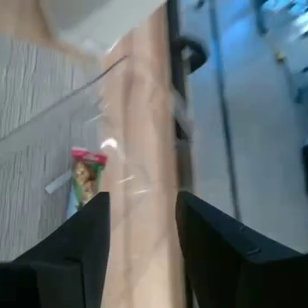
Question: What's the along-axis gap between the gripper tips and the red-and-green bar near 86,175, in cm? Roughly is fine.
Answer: 20

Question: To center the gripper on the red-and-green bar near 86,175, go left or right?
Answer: left

